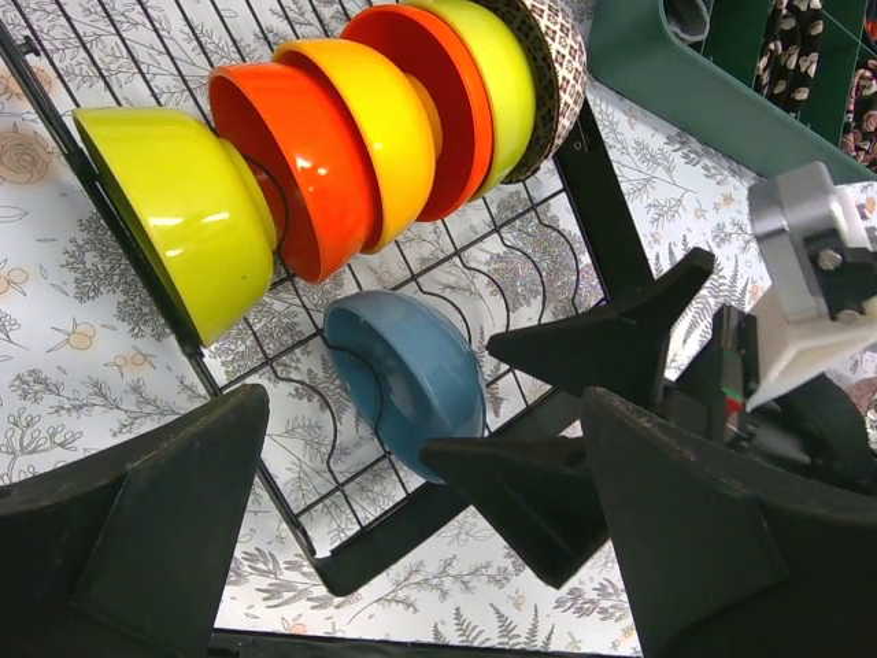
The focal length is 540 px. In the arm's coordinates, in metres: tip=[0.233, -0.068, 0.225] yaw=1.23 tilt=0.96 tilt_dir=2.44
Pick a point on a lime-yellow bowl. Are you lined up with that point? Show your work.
Lime-yellow bowl: at (184, 191)
Where the gripper would land, going straight down: (277, 360)
Error right in the image ~ -0.057 m
Error up in the image ~ 0.072 m
Image right, in the arm's axes = (cos(yaw), sin(yaw)) = (cos(1.23), sin(1.23)) = (0.334, 0.942)
Image up, in the arm's axes = (-sin(yaw), cos(yaw)) = (-0.942, 0.334)
Move = error right * image right + error up * image up = -0.057 * (0.334, 0.942) + 0.072 * (-0.942, 0.334) = (-0.087, -0.030) m
New position = tip + move = (0.233, -0.068) + (-0.087, -0.030) = (0.146, -0.098) m
Distance to move = sqrt((-0.087)**2 + (-0.030)**2) = 0.092 m
Lined up (within 0.02 m)? 0.092 >= 0.02, so no
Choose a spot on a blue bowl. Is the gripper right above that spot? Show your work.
Blue bowl: at (425, 369)
Where the gripper would land, going straight down: (277, 360)
Error right in the image ~ 0.046 m
Error up in the image ~ 0.002 m
Image right, in the arm's axes = (cos(yaw), sin(yaw)) = (cos(1.23), sin(1.23)) = (0.334, 0.942)
Image up, in the arm's axes = (-sin(yaw), cos(yaw)) = (-0.942, 0.334)
Move = error right * image right + error up * image up = 0.046 * (0.334, 0.942) + 0.002 * (-0.942, 0.334) = (0.013, 0.044) m
New position = tip + move = (0.233, -0.068) + (0.013, 0.044) = (0.246, -0.024) m
Distance to move = sqrt(0.013**2 + 0.044**2) = 0.046 m
Lined up (within 0.02 m)? 0.046 >= 0.02, so no
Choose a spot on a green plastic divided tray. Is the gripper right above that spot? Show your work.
Green plastic divided tray: at (695, 85)
Where the gripper would land, going straight down: (277, 360)
Error right in the image ~ 0.286 m
Error up in the image ~ 0.201 m
Image right, in the arm's axes = (cos(yaw), sin(yaw)) = (cos(1.23), sin(1.23)) = (0.334, 0.942)
Image up, in the arm's axes = (-sin(yaw), cos(yaw)) = (-0.942, 0.334)
Move = error right * image right + error up * image up = 0.286 * (0.334, 0.942) + 0.201 * (-0.942, 0.334) = (-0.094, 0.337) m
New position = tip + move = (0.233, -0.068) + (-0.094, 0.337) = (0.139, 0.269) m
Distance to move = sqrt((-0.094)**2 + 0.337**2) = 0.350 m
Lined up (within 0.02 m)? 0.350 >= 0.02, so no
